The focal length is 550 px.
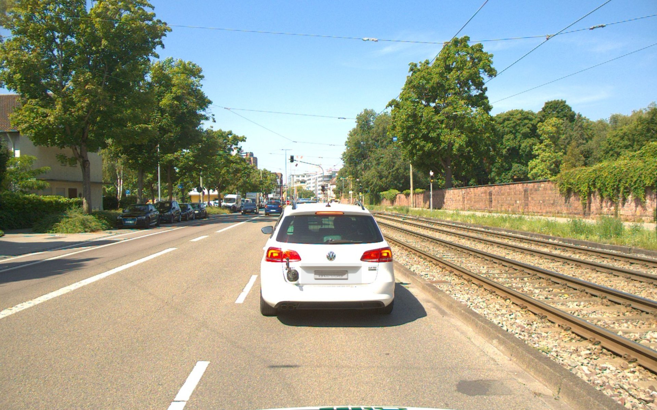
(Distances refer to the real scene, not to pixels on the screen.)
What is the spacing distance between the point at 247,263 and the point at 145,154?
3314 cm

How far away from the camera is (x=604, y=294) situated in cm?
854

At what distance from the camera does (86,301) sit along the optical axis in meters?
8.28

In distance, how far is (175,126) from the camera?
43762 millimetres

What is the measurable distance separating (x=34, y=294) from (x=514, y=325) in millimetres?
7407

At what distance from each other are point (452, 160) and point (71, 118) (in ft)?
137

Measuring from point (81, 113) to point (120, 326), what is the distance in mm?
28354

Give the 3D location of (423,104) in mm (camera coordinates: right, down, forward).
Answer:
(10009, -10359, 61612)

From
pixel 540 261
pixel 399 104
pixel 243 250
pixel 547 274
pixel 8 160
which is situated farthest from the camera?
pixel 399 104

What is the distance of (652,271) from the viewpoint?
9.91 metres

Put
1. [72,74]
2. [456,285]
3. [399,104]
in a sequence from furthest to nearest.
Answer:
[399,104]
[72,74]
[456,285]

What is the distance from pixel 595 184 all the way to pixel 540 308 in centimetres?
2206

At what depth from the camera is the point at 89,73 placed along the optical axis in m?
33.8

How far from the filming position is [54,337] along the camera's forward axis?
6.09m

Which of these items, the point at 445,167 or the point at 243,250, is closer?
the point at 243,250

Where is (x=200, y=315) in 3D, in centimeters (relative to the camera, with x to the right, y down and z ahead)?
(-175, 142, 722)

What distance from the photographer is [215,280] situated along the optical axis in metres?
10.3

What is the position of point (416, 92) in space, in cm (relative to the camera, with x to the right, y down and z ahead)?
(839, -1049, 5575)

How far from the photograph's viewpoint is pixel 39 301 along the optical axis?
8202 millimetres

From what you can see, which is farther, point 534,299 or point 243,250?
point 243,250

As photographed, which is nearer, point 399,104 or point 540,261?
point 540,261

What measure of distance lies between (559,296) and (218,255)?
9.13 meters

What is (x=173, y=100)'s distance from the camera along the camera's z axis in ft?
145
